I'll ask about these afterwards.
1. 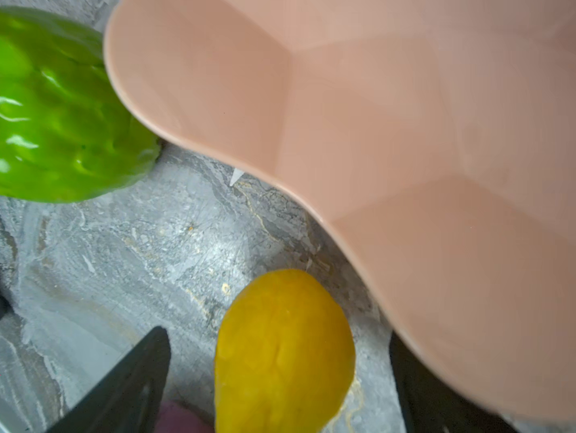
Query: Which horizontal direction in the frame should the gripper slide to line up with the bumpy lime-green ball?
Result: Left
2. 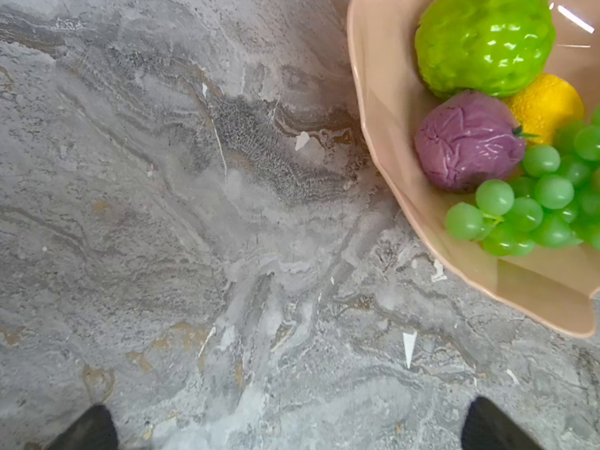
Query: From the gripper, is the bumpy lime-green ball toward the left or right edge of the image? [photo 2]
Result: Right
